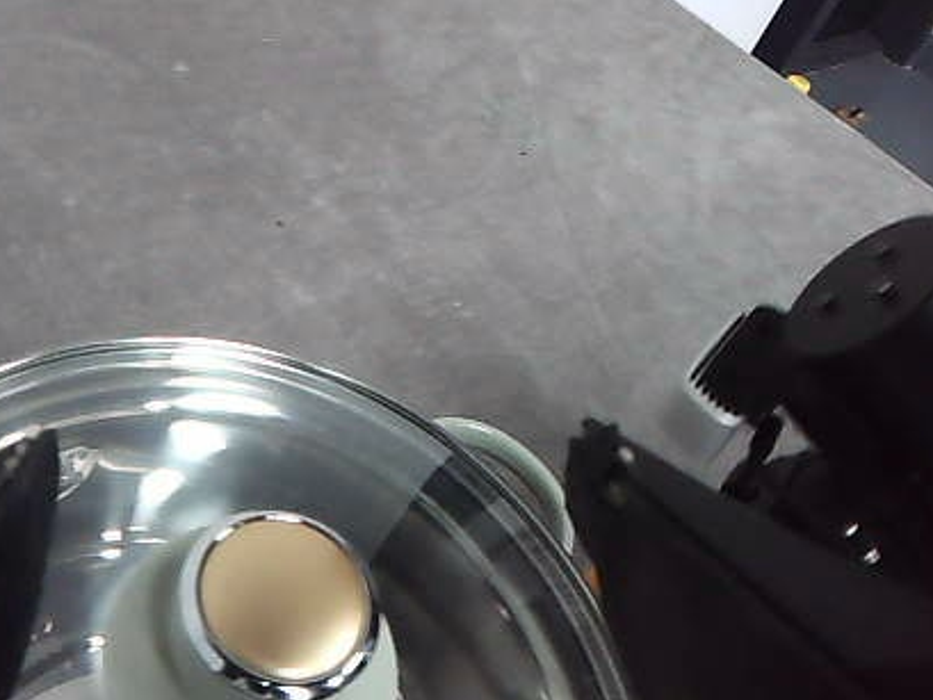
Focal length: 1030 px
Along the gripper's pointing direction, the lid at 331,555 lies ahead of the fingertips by 9.2 centimetres.
